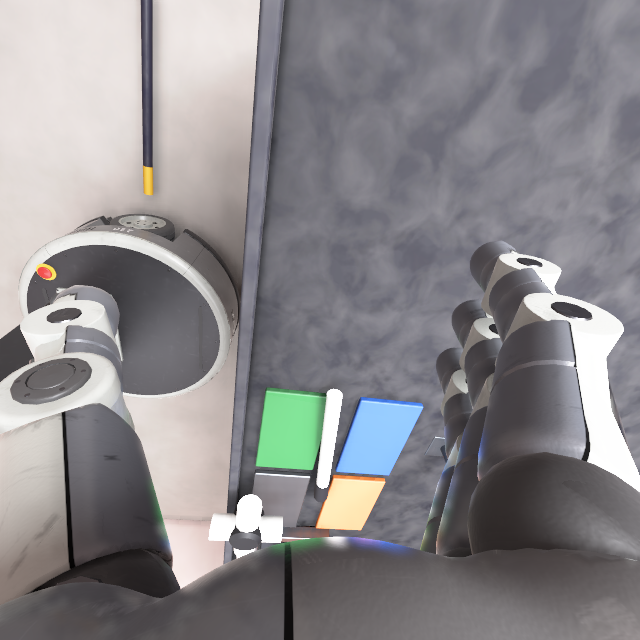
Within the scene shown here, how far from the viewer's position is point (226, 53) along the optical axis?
846mm

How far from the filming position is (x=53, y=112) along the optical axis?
2.943 feet

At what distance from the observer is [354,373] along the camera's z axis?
46.3 centimetres

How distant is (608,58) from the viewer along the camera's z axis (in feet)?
0.920

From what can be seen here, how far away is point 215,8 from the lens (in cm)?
79.9

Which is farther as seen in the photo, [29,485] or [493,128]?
[493,128]

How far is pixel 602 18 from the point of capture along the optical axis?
10.47 inches

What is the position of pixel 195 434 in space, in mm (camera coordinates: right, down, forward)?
(-628, 577, 1638)

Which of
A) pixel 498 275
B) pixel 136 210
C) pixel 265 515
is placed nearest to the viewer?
pixel 498 275

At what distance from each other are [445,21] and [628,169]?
0.786 ft

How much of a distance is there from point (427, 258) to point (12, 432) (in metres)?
0.368

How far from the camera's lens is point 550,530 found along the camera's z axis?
40mm

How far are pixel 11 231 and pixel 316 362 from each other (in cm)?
122.8

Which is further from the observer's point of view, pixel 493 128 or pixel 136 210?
pixel 136 210

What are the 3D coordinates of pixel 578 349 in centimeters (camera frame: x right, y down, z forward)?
(5.7, 0.7, 7.2)

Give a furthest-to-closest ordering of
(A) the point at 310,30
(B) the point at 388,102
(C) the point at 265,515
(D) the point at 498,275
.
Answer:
1. (C) the point at 265,515
2. (B) the point at 388,102
3. (A) the point at 310,30
4. (D) the point at 498,275

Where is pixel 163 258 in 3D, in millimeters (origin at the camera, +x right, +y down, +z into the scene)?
(-417, -164, 866)

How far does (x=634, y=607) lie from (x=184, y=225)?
3.942 feet

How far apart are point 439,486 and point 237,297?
1076mm

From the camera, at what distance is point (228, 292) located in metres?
1.046

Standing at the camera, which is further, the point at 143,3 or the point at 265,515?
the point at 143,3

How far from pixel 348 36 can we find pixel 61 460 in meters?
0.336

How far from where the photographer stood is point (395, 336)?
431 mm
